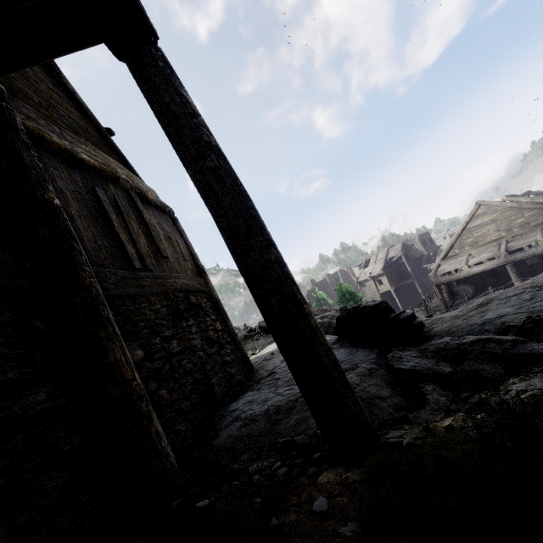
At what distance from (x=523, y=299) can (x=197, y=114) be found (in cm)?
529

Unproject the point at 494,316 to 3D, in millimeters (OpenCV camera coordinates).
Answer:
(3403, 681, 4148)

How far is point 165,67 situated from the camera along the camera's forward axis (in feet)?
9.17

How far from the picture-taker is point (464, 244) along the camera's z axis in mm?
20672

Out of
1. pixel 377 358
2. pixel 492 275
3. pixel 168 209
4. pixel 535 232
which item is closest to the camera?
pixel 377 358

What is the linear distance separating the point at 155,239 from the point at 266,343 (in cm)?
923

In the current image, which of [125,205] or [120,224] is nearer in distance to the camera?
[120,224]

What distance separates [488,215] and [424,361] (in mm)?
21411

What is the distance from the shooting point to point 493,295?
486 cm

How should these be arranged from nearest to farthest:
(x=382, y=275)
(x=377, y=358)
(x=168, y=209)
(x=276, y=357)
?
(x=377, y=358), (x=168, y=209), (x=276, y=357), (x=382, y=275)

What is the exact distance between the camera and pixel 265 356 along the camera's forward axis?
8547 mm

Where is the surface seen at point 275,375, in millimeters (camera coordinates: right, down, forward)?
(88, 2384, 6227)

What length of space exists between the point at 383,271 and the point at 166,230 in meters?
39.2

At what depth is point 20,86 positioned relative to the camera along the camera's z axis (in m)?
4.21

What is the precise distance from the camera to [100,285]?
11.6 feet

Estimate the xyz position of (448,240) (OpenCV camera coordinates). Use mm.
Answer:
(43777, -7664, 67188)

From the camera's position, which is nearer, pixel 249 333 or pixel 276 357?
pixel 276 357

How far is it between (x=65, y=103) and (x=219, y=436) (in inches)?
256

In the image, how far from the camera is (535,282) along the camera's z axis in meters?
4.67

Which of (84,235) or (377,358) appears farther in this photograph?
(377,358)

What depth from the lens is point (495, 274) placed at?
1956 cm

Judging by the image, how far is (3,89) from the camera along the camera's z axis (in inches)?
143

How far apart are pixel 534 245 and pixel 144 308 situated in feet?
69.6
